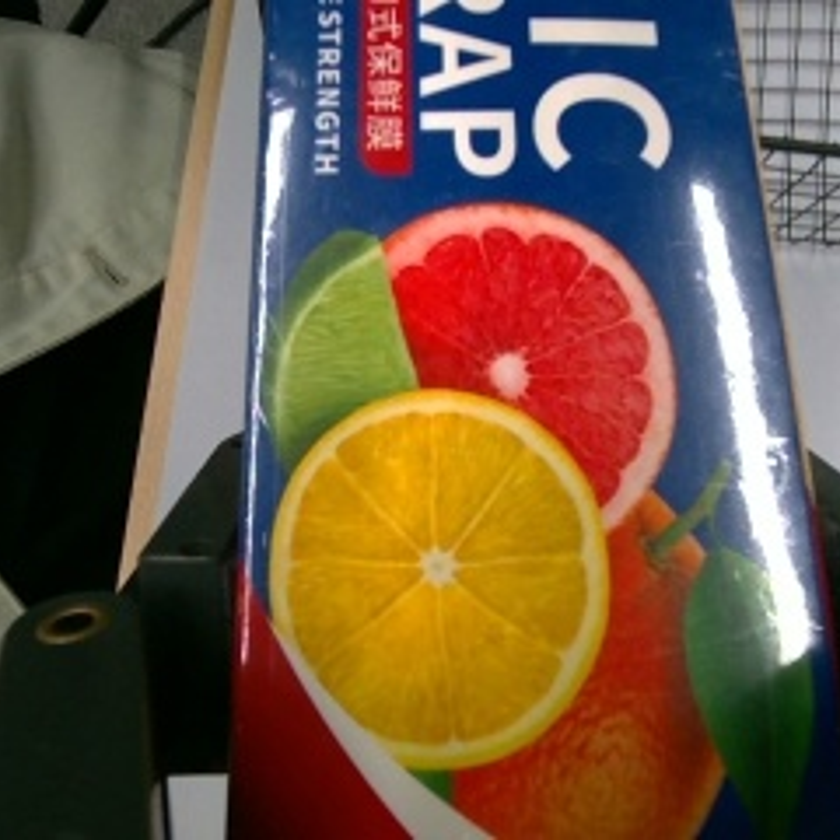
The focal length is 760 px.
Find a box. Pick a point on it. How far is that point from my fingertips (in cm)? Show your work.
Where the fingertips would meet: pixel (493, 464), depth ≈ 11.2 cm
Box: pixel (533, 663), depth ≈ 6.9 cm
Forward = object depth − fingertip depth = 6.9 − 11.2 = -4.3 cm
Right of the fingertips ≈ 0.0 cm
Down from the fingertips ≈ 1.5 cm
Straight-line distance = √(forward² + right² + down²) = √((-4.3)² + 0.0² + 1.5²) = 4.6 cm
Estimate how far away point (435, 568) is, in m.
0.071
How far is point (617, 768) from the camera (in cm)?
6.6
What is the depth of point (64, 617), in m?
0.069
